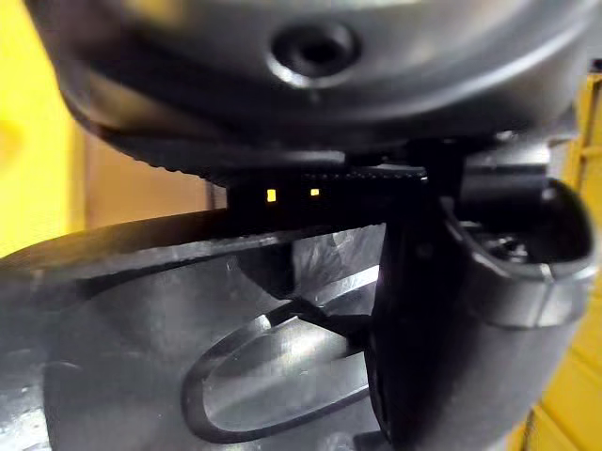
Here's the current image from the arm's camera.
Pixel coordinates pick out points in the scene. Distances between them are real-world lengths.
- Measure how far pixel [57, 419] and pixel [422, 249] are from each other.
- Straight-line distance, pixel [57, 419] to pixel [422, 249]: 0.104 meters.
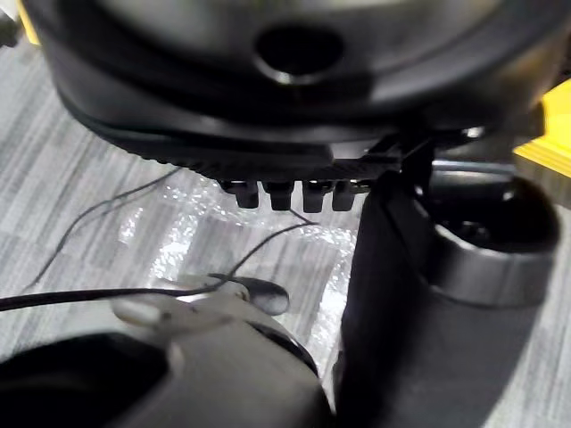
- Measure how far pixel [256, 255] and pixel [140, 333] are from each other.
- Straight-line distance, pixel [256, 255] to pixel [140, 333]: 0.554 meters.
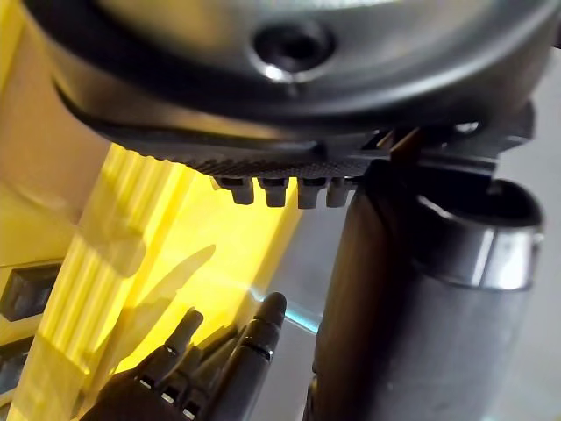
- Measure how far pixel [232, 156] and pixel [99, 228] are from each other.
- Straight-line distance, pixel [232, 156] to pixel [99, 228]: 0.125 meters.
